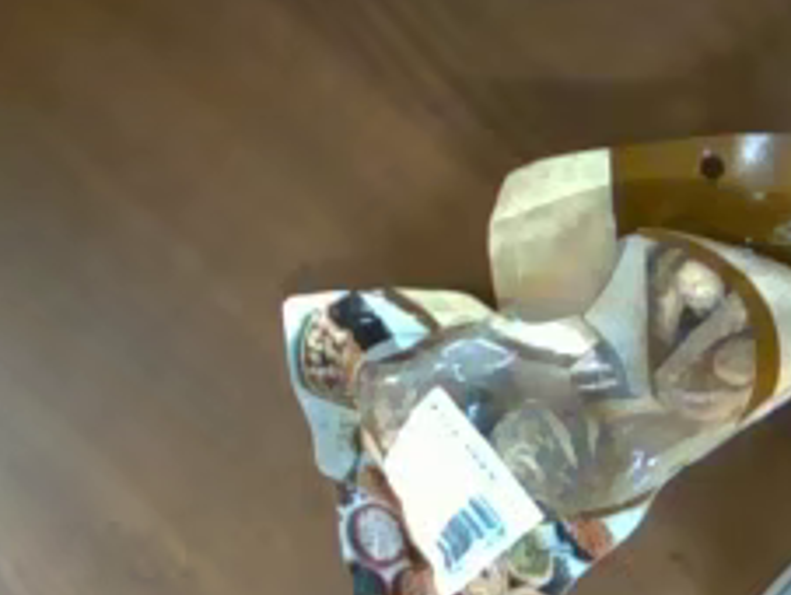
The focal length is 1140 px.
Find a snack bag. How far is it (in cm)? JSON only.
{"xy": [712, 257], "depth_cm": 35.0}
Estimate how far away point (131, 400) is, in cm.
41.6
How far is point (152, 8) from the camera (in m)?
0.444
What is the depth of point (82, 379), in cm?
42.0
